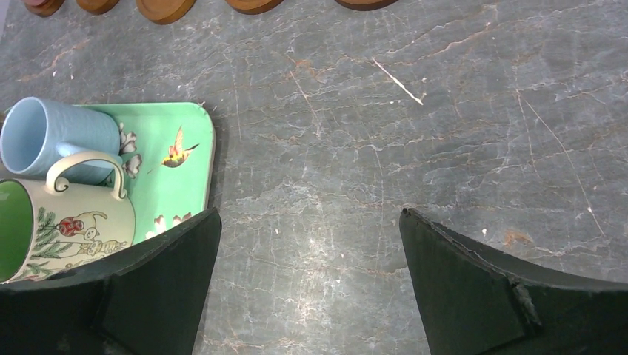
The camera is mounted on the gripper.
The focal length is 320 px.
The Euclidean distance from the gripper fingertips to the light blue cup @ column 53, row 129 is 35.7 centimeters.
To be level with the printed hummingbird @ column 175, row 159, the gripper must still advance 18.1 centimeters.
The lateral move that lines the hand up with the printed hummingbird @ column 175, row 159 is 16.4 centimeters left.
The lateral move that lines the hand up with the tray @ column 166, row 188 is 17.5 centimeters left.
The estimated depth of the tray @ column 166, row 188 from the camera is 38.7 centimeters.
